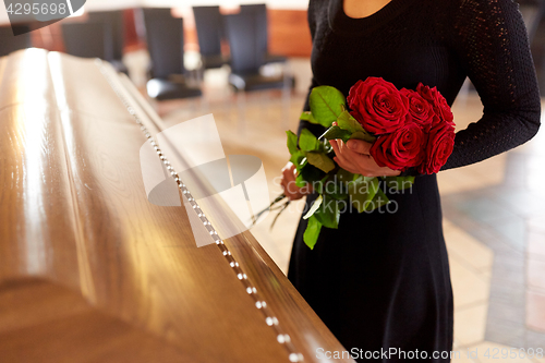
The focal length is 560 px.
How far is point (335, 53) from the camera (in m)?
1.16
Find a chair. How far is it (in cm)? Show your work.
Location: (251, 61)
Opposite edges: (234, 14), (285, 121)
Size in the image = √((285 - 234)² + (121 - 14)²) = 119 px
Physical size ≈ 81.2 cm
Depth = focal length · physical size / size in the image = 560 · 81.2 / 119 = 382.1 cm
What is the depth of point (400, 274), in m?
1.20
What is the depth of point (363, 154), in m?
1.02
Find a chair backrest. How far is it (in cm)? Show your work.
Location: (165, 41)
Opposite edges: (158, 9), (170, 74)
Size in the image = √((170 - 158)² + (74 - 9)²) = 66 px
Physical size ≈ 43.8 cm
Depth = focal length · physical size / size in the image = 560 · 43.8 / 66 = 371.6 cm
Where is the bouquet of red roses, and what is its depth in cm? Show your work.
Location: (377, 125)
Opposite edges: (270, 208), (443, 97)
Size in the image = √((443 - 270)² + (208 - 97)²) = 206 px
Physical size ≈ 35.2 cm
Depth = focal length · physical size / size in the image = 560 · 35.2 / 206 = 95.7 cm
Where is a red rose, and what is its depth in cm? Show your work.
Location: (377, 106)
Opposite edges: (351, 87), (402, 123)
Size in the image = √((402 - 351)² + (123 - 87)²) = 62 px
Physical size ≈ 10.5 cm
Depth = focal length · physical size / size in the image = 560 · 10.5 / 62 = 94.8 cm
